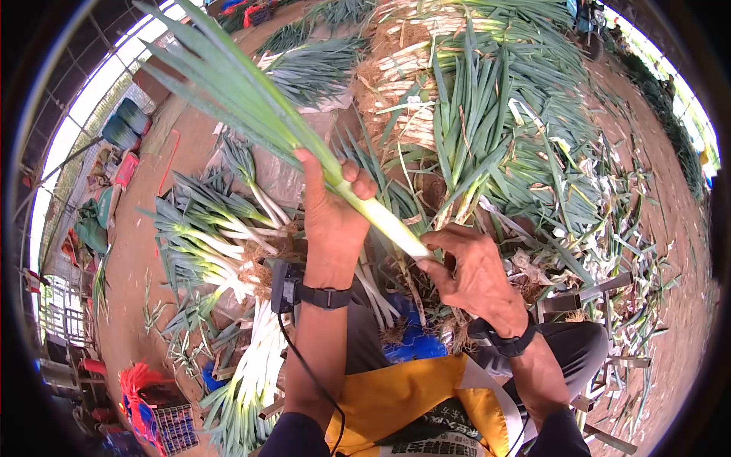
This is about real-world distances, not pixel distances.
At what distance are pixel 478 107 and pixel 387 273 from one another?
26.50 inches

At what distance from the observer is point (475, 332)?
0.915 feet

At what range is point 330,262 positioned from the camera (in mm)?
262

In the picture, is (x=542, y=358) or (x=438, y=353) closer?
(x=542, y=358)

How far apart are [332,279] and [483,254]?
0.574 ft

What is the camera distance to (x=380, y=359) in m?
0.355

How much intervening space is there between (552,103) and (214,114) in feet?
3.446

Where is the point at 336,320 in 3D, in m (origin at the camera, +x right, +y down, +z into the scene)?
(-0.041, 0.111, 0.272)

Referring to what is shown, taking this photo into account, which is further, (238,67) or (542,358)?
(542,358)

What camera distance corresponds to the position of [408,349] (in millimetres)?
682

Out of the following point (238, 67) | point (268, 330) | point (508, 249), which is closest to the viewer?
point (238, 67)

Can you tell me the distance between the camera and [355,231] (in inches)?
10.70

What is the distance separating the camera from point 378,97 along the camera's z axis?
819 mm

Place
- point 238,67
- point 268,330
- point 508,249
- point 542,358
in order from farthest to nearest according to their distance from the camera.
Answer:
1. point 508,249
2. point 268,330
3. point 542,358
4. point 238,67

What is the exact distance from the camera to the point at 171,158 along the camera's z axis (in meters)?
1.394

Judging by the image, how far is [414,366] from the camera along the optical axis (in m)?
0.393

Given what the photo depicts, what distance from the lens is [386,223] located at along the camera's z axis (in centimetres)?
28.5

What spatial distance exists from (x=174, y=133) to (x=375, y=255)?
214.0cm

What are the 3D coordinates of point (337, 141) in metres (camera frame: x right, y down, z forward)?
(-0.147, -0.411, 1.036)

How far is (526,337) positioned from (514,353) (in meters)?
0.027

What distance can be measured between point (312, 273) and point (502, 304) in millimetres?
228

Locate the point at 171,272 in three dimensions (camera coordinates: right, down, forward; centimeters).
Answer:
(-104.4, 22.7, 89.8)

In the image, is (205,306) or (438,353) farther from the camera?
(205,306)
